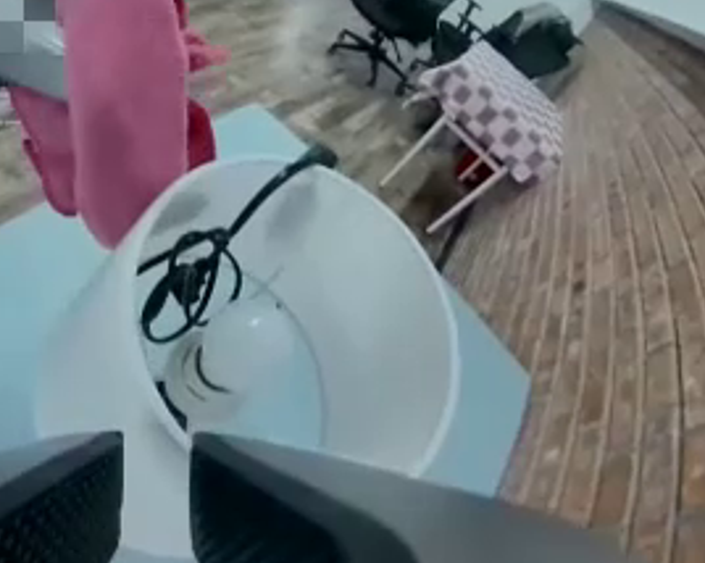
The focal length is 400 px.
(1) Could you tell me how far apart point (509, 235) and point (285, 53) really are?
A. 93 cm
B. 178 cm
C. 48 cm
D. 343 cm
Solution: B.
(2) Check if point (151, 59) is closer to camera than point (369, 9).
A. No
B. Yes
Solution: B.
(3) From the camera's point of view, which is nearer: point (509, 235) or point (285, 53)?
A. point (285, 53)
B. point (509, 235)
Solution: B.
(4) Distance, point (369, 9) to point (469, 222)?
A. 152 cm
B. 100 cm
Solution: A.
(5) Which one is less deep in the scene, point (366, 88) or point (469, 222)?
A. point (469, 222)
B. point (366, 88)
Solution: A.
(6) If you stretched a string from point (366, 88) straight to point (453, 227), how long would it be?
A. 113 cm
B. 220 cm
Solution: A.
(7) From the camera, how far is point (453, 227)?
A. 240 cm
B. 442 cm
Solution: A.
